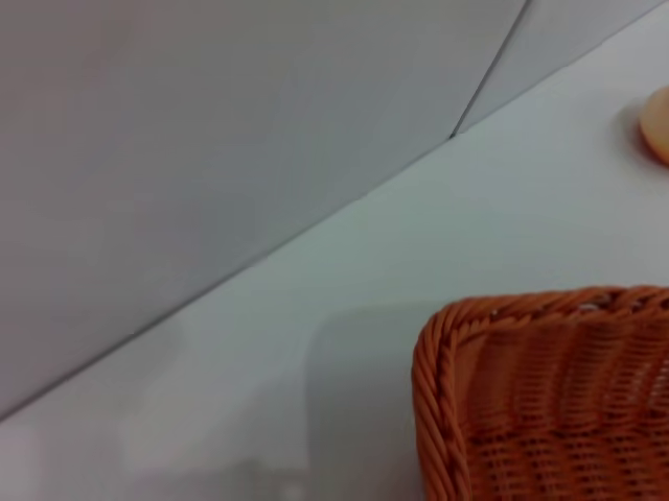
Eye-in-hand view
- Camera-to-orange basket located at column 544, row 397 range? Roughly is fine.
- approx. 0.31 m
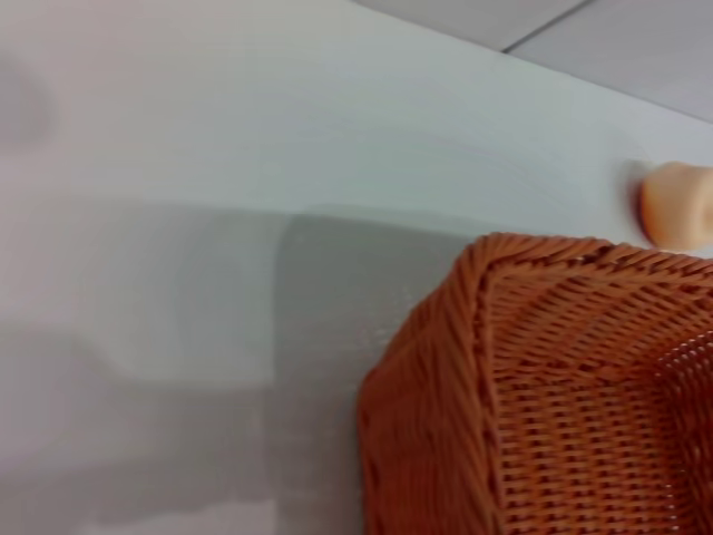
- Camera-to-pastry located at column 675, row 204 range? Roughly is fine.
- approx. 0.43 m
